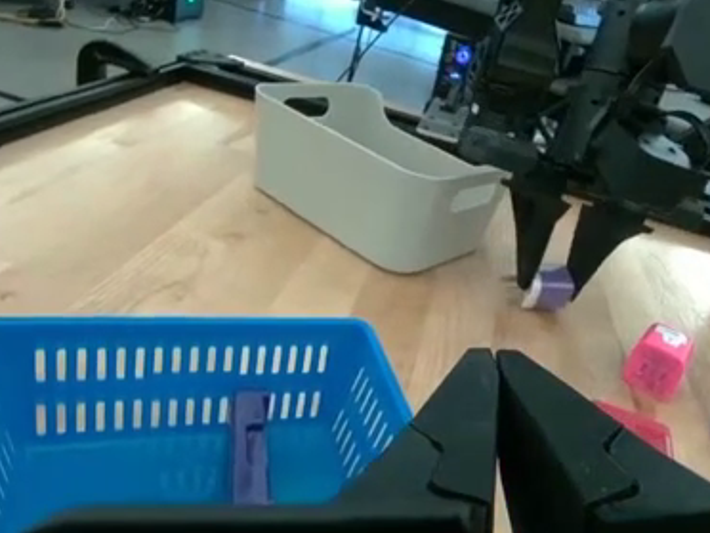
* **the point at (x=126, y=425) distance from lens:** 27.7 centimetres
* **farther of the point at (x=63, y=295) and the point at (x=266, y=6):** The point at (x=266, y=6)
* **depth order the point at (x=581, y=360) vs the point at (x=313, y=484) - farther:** The point at (x=581, y=360)
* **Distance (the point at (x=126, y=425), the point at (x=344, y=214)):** 23.1 centimetres
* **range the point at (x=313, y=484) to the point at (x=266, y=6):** 509.0 centimetres
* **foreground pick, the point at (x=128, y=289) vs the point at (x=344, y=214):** The point at (x=128, y=289)
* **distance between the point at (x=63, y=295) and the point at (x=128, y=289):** 3.3 centimetres
